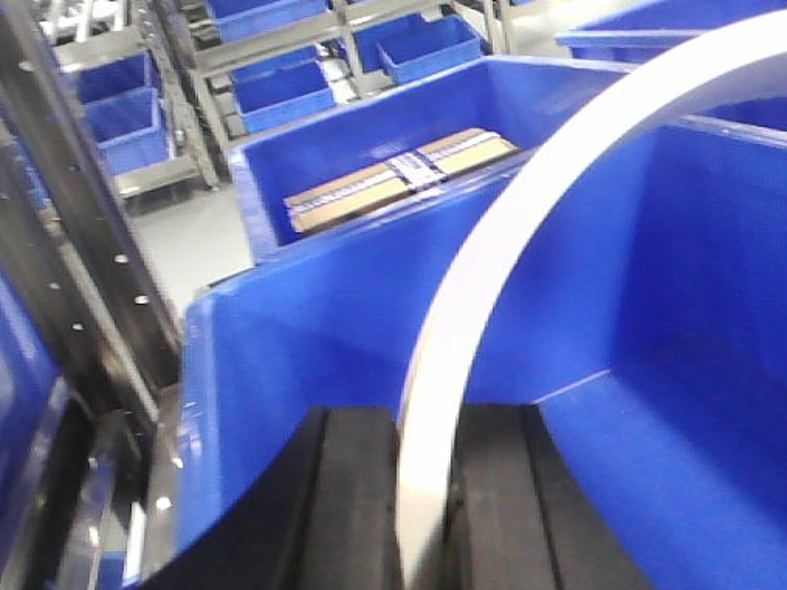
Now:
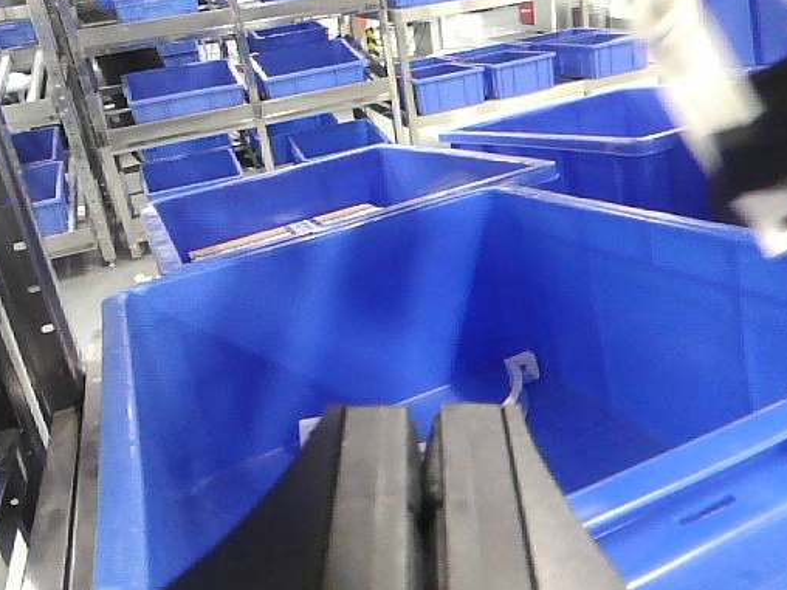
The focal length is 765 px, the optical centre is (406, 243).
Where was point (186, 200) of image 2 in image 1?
[275, 141]
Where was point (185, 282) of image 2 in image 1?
[281, 276]
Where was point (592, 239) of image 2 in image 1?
out of view
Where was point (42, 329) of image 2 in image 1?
[136, 300]
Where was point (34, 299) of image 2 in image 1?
[123, 270]
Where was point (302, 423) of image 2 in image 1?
hidden
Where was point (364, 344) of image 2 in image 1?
[501, 330]
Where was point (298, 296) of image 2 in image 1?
[417, 279]
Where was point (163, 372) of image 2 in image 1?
[264, 385]
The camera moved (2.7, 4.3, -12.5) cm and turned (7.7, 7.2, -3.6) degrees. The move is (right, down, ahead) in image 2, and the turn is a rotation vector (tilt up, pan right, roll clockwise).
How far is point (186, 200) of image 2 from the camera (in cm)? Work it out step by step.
Same point in image 1: (275, 141)
Lens distortion: small
With the camera's turn undone = (275, 141) rotated by (-7.7, -7.2, 3.6) degrees = (179, 232)
Disparity in y = 232 − 200 = 32 px
Pixels from centre = 232 − 243 = -11 px
Depth = (focal length × move down − pixels from centre × move ahead) / disparity = (765 × 4.3 − (-11) × (-12.5)) / 32 = (3289.5 − 137.5) / 32 = 3152 / 32 = 98.5 cm
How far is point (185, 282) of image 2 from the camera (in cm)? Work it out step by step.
Same point in image 1: (281, 276)
Lens distortion: small
With the camera's turn undone = (281, 276) rotated by (-7.7, -7.2, 3.6) degrees = (172, 371)
Disparity in y = 371 − 282 = 89 px
Pixels from centre = 371 − 243 = 128 px
Depth = (focal length × move down − pixels from centre × move ahead) / disparity = (765 × 4.3 − 128 × (-12.5)) / 89 = (3289.5 − (-1600)) / 89 = 4889.5 / 89 = 54.9 cm
